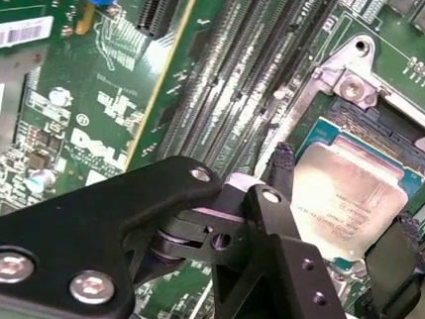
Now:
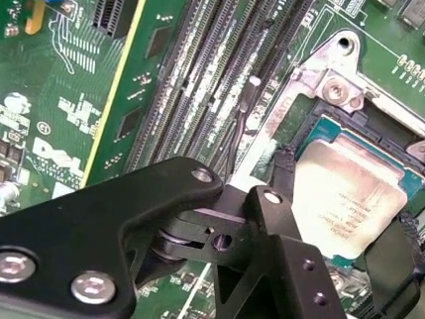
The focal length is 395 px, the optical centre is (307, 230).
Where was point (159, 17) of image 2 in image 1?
[199, 21]
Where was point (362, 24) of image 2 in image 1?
[377, 29]
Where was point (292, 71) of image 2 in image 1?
[313, 71]
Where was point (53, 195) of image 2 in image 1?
[87, 183]
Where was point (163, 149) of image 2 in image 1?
[193, 140]
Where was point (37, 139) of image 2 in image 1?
[75, 129]
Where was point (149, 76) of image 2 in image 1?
[185, 73]
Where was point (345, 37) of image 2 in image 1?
[361, 40]
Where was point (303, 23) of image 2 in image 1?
[324, 27]
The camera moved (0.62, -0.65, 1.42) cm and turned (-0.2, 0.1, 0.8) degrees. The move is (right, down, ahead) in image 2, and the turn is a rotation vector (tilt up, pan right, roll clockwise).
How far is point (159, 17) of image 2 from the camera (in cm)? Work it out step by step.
Same point in image 1: (199, 21)
Lens distortion: small
Without the rotation = (199, 21) rotated by (0.2, -0.1, -0.8) degrees = (195, 21)
Disparity in x = 195 - 159 = 36 px
Pixels from centre = 195 - 307 = -112 px
Depth = (focal length * move right - pixels from centre * move ahead) / disparity = (395 * 0.62 - (-112) * 1.42) / 36 = (244.9 - (-159.04)) / 36 = 403.94 / 36 = 11.2 cm
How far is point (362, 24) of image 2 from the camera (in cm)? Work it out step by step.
Same point in image 1: (377, 29)
Lens distortion: small
Without the rotation = (377, 29) rotated by (0.2, -0.1, -0.8) degrees = (374, 26)
Disparity in x = 374 - 362 = 12 px
Pixels from centre = 374 - 307 = 67 px
Depth = (focal length * move right - pixels from centre * move ahead) / disparity = (395 * 0.62 - 67 * 1.42) / 12 = (244.9 - 95.14) / 12 = 149.76 / 12 = 12.5 cm
